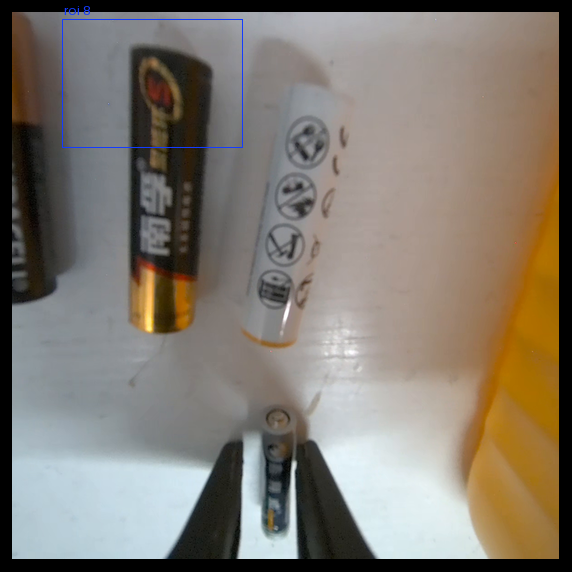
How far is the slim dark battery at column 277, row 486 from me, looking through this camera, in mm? 88 millimetres
